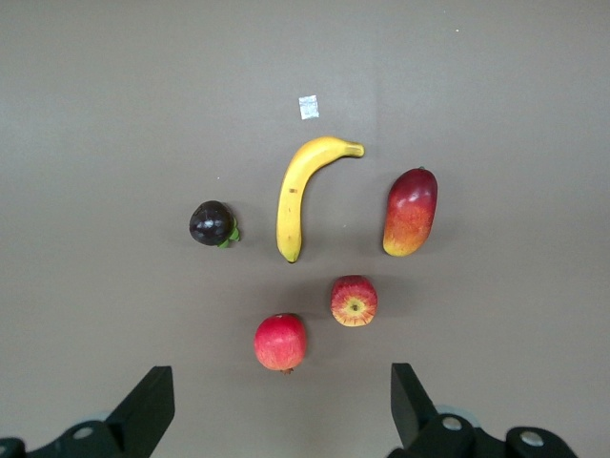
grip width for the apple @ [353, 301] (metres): 0.064
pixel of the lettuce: No lettuce in view
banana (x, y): [300, 194]
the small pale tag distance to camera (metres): 0.508
